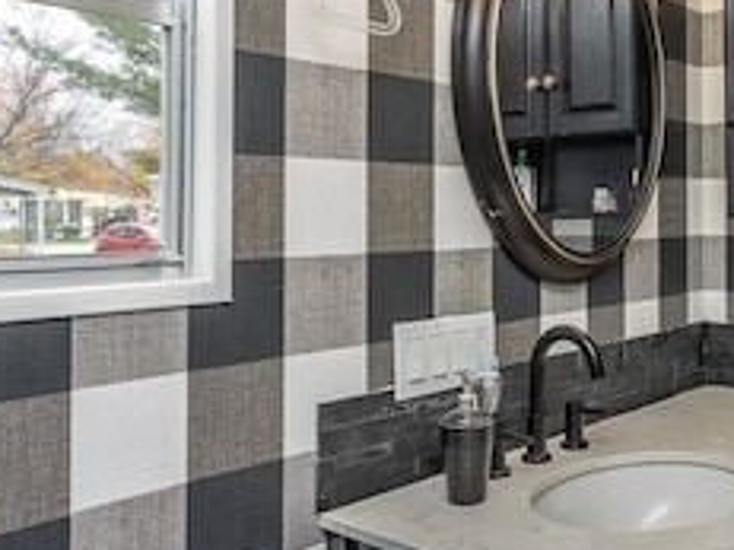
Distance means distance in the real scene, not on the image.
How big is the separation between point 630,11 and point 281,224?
1016 millimetres

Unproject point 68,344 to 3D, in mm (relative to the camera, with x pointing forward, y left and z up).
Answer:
(1247, 346, -81)

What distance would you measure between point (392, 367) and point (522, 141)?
0.49 m

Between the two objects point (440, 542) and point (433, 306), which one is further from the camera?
point (433, 306)

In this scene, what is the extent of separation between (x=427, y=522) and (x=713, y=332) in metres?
1.15

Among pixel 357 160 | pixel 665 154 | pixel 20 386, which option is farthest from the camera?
pixel 665 154

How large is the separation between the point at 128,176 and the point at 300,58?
30 centimetres

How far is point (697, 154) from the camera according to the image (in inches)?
84.8

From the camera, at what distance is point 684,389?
2.14 meters

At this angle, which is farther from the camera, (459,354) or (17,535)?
(459,354)

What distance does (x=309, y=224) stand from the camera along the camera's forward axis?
56.7 inches

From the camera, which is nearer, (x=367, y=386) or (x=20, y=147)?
(x=20, y=147)

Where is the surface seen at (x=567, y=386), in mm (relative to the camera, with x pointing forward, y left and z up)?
(1833, -428, -237)

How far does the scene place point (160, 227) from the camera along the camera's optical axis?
4.48 ft

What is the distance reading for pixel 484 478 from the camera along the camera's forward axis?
57.3 inches

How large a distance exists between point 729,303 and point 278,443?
1.29 m

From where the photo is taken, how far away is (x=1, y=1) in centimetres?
123

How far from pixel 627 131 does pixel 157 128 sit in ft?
3.35

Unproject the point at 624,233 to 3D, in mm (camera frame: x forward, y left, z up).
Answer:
(1894, -578, 90)

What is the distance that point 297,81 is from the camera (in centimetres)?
141

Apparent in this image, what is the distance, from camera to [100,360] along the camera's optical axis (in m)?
1.27

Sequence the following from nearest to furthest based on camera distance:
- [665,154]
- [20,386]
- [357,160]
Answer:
1. [20,386]
2. [357,160]
3. [665,154]

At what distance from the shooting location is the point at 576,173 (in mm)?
1789
